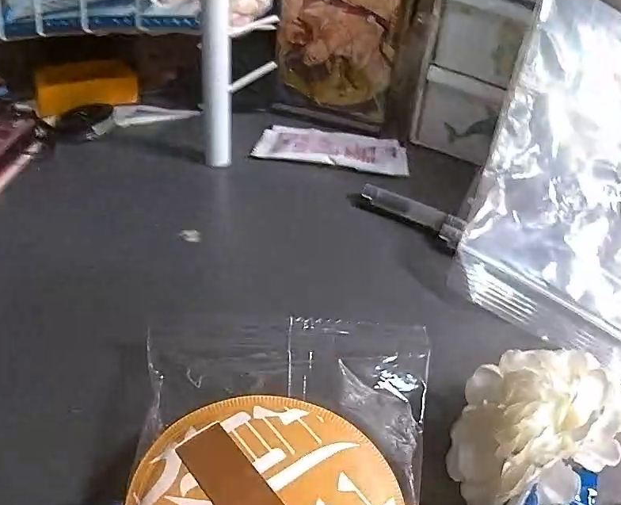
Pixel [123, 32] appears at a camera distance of 9.5 in.
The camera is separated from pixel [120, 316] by 6.6 in.
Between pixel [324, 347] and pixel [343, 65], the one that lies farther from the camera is pixel [343, 65].
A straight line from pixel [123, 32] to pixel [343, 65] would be 5.2 in long.
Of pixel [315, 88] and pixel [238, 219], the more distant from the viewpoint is pixel [315, 88].
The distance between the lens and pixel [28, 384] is 5.5 in.
